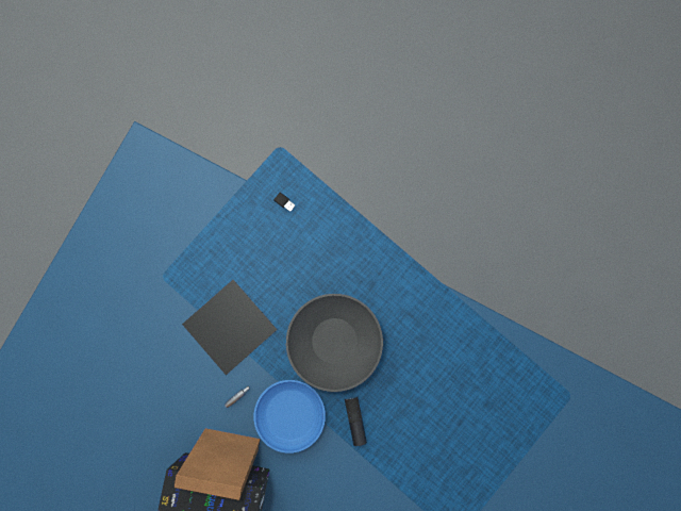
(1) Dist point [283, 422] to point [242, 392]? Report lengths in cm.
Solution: 7.8
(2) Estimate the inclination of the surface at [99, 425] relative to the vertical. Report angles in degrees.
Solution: 90
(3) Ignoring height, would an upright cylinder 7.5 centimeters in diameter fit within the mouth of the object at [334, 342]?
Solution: yes
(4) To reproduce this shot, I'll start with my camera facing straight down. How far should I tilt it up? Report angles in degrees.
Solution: 6
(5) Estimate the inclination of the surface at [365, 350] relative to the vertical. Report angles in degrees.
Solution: 48
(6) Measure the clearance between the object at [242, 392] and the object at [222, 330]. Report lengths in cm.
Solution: 3.2
